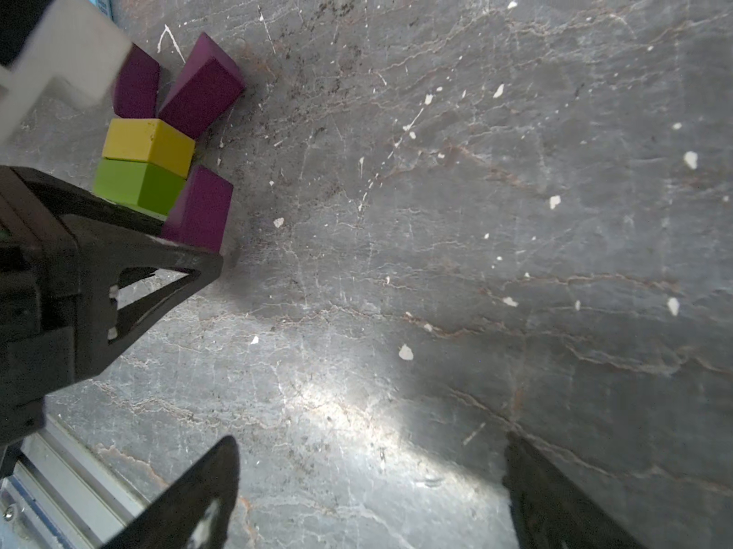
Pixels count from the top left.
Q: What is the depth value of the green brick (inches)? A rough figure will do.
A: 8 in.
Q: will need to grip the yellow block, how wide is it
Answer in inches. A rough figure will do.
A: 1 in.
